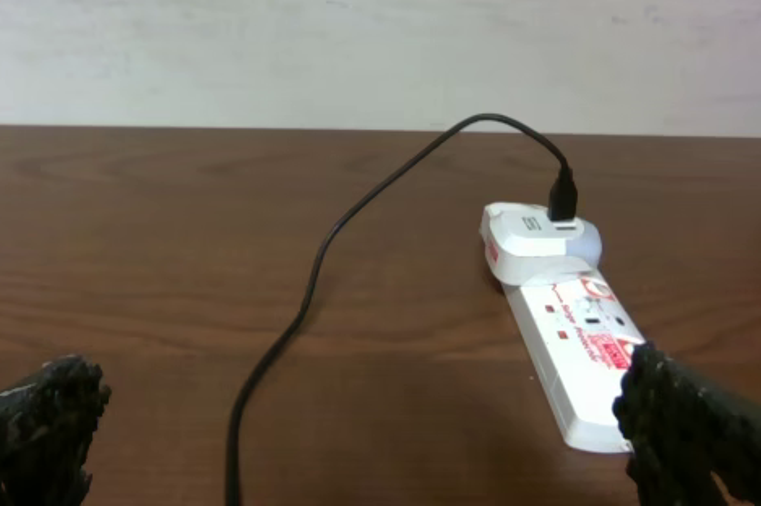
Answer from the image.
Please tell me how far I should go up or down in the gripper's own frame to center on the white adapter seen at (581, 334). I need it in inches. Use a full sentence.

The up/down offset of the white adapter seen at (581, 334) from the tool axis, in the end effector's frame, is 4.4 inches down.

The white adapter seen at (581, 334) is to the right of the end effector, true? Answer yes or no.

yes

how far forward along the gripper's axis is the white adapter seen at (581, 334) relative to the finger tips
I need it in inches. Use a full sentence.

For the fingertips to be even with the white adapter seen at (581, 334), the arm must advance 6.5 inches.

